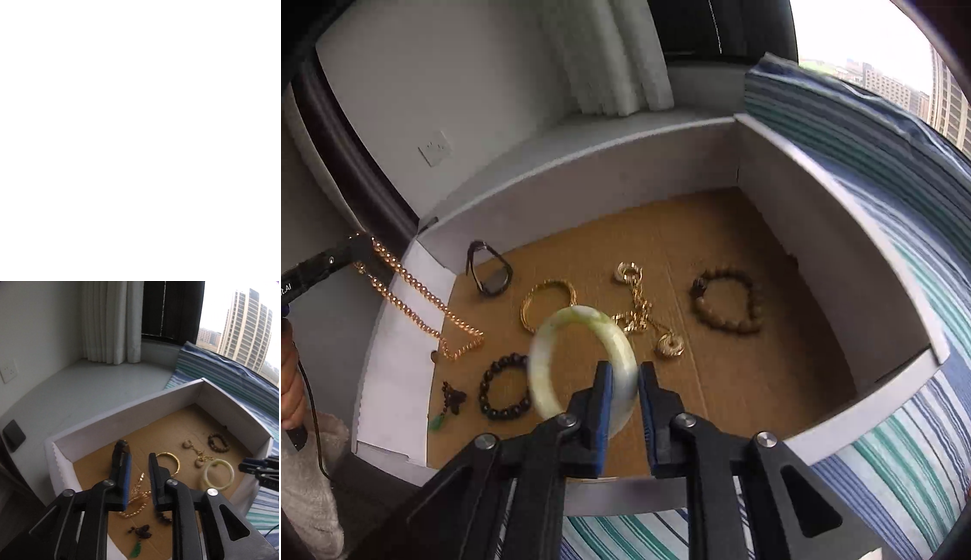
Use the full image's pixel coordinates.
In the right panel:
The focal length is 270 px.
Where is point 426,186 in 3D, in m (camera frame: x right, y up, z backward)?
(-0.616, 0.345, -0.614)

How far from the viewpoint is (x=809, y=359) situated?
0.165m

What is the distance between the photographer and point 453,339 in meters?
0.281

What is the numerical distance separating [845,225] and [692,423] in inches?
6.70

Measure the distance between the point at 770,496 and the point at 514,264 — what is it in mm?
335

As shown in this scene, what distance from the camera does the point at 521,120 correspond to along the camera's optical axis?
65.8 centimetres

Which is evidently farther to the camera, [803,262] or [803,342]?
[803,262]

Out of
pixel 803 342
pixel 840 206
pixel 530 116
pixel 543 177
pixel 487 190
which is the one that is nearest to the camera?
pixel 840 206

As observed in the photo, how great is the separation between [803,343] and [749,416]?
0.073 m

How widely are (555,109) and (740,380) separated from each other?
0.901m

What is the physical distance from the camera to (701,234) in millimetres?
263

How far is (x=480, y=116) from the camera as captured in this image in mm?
574

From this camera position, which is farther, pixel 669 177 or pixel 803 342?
pixel 669 177

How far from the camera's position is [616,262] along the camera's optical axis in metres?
0.272

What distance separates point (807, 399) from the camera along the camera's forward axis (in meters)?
0.150

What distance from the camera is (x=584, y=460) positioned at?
0.222 ft

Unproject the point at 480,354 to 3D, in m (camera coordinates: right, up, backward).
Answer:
(-0.155, -0.063, -0.255)

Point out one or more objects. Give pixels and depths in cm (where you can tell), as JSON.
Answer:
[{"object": "box", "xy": [838, 241], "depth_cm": 14.6}, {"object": "upright jade bangle", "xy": [579, 366]}]
